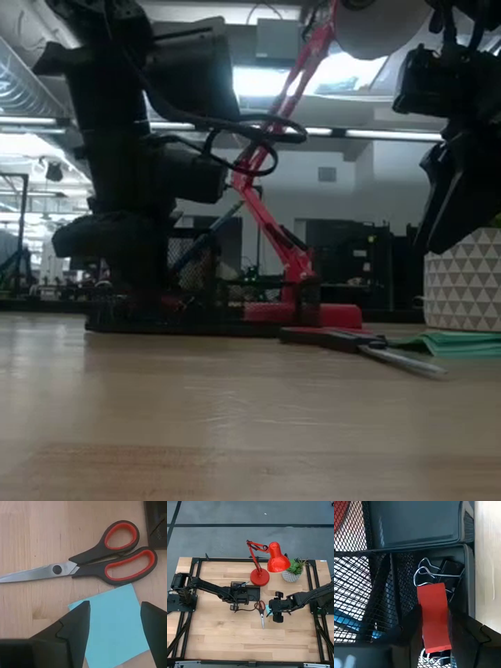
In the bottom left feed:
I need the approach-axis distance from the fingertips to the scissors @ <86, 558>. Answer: Around 83mm
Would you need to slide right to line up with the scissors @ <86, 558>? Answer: No
